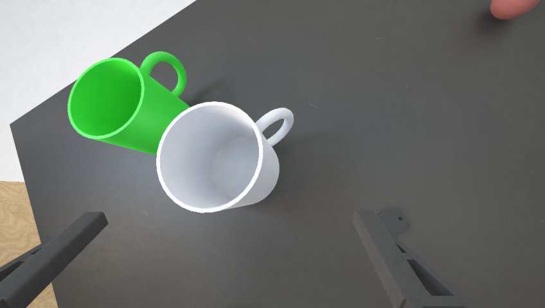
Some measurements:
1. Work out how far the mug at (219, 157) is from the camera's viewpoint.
Somewhere near 27.5 cm.
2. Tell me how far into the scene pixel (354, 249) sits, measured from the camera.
It's roughly 23.4 cm from the lens.
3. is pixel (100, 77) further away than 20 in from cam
No.
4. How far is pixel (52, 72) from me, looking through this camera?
Looks like 145.3 cm.
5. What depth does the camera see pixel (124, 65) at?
Around 22.0 cm.
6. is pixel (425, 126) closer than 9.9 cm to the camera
No.
